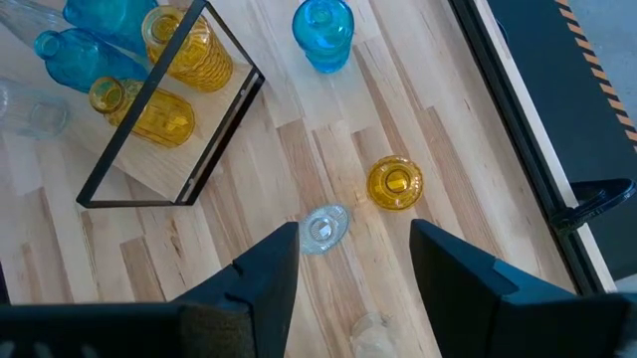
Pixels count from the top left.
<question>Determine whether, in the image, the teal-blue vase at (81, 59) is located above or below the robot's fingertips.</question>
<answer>above</answer>
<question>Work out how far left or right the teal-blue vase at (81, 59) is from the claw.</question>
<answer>left: 263 millimetres</answer>
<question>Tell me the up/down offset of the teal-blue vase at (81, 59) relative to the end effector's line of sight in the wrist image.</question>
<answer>up: 55 millimetres</answer>
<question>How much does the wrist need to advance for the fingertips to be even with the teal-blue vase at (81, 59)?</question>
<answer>256 millimetres</answer>
